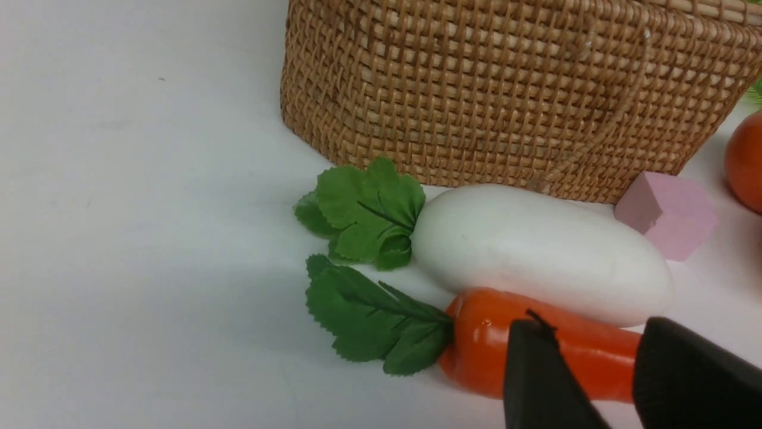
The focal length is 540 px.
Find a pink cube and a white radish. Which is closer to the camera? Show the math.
Pink cube: at (665, 207), depth: about 29.5 cm
White radish: at (506, 239), depth: about 23.0 cm
Compare the depths: 23.0 < 29.5
Answer: white radish
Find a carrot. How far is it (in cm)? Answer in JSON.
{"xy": [599, 346], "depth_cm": 22.2}
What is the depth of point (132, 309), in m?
0.222
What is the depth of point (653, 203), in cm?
29.9
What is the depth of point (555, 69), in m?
0.264
